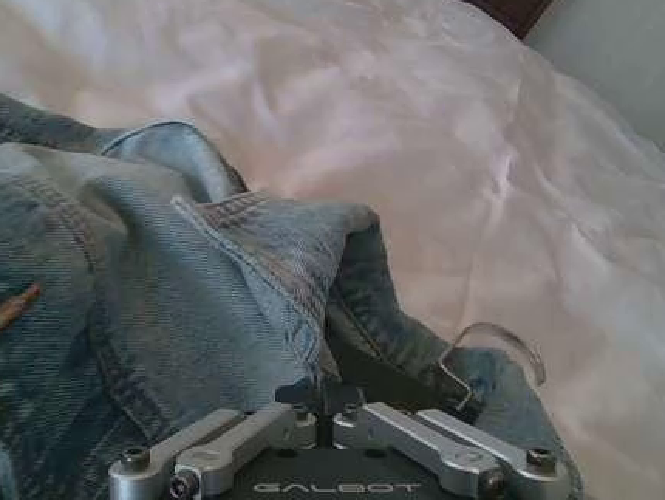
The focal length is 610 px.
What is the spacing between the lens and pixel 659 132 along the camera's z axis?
3097 mm

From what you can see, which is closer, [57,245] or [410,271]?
[57,245]

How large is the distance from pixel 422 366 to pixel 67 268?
8.35 inches

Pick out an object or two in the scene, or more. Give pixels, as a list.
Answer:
- thin black coat hanger (384, 380)

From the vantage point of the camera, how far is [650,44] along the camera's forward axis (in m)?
2.947

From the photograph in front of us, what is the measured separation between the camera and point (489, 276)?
49.9cm

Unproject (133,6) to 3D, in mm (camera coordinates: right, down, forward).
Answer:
(-159, -195, 474)

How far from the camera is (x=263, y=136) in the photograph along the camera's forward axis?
470mm

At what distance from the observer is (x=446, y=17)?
1129mm

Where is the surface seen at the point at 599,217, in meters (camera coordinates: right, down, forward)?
(0.310, -0.038, 0.730)

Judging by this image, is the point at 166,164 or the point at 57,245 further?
the point at 166,164

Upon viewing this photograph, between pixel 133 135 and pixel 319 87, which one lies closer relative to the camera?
pixel 133 135

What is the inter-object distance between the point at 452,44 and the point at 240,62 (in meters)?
0.591

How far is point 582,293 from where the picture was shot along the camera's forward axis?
1.840ft

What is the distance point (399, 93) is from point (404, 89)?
29 millimetres

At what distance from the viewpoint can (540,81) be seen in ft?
3.747

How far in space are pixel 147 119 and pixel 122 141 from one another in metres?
0.104

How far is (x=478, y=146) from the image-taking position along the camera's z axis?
0.673m
